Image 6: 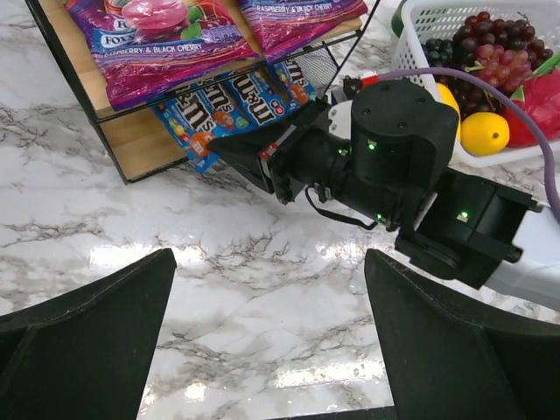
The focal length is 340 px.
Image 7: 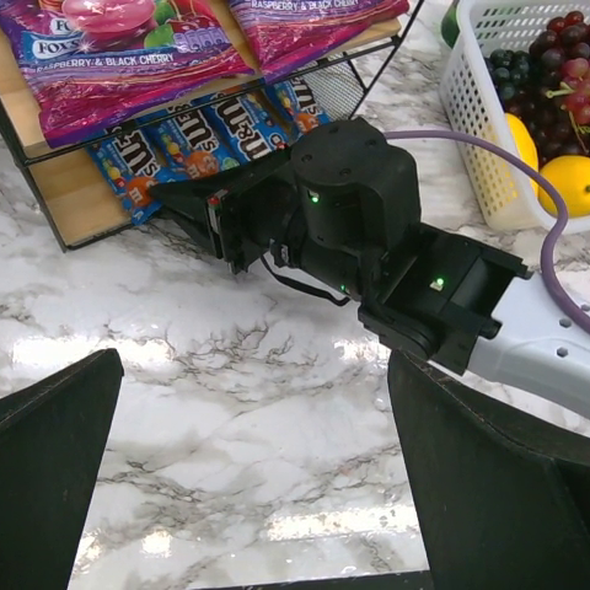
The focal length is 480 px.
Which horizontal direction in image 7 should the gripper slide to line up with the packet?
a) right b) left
b

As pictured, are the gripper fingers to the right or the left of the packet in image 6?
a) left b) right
b

